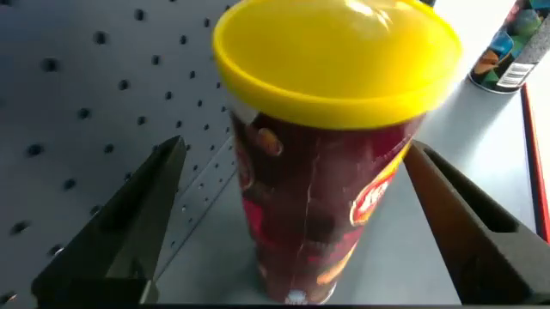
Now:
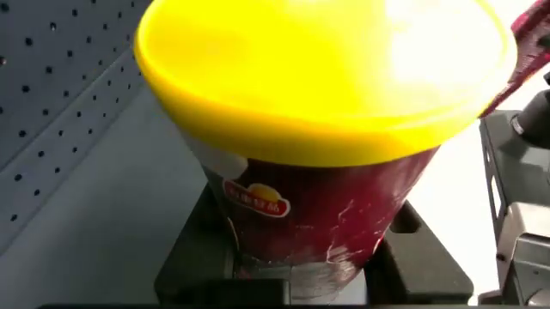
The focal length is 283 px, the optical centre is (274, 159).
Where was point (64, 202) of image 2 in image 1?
[207, 233]
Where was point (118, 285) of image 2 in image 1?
out of view
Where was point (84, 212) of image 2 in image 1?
[226, 247]
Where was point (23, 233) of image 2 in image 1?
[173, 258]
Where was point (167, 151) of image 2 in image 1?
hidden
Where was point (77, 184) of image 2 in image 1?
[218, 216]
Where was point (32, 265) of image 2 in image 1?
[182, 295]
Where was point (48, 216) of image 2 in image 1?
[194, 245]
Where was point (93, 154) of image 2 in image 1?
[230, 186]
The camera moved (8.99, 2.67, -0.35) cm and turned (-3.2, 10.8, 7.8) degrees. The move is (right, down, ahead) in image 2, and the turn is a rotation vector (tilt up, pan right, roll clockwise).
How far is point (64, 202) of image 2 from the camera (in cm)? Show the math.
Same point in image 1: (207, 233)
Lens distortion: small
Corrected for the turn = (207, 233) rotated by (3.2, -10.8, -7.8) degrees = (159, 233)
Shift in x = 159 - 64 = 95 px
Pixels from centre = 159 - 274 = -115 px
Depth = (focal length * move right - pixels from centre * move ahead) / shift = (283 * 8.99 - (-115) * (-0.35)) / 95 = (2544.17 - 40.25) / 95 = 2503.92 / 95 = 26.4 cm
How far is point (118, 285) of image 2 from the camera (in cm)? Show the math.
Same point in image 1: out of view, so can't triangulate
Estimated depth ~ 21.6 cm
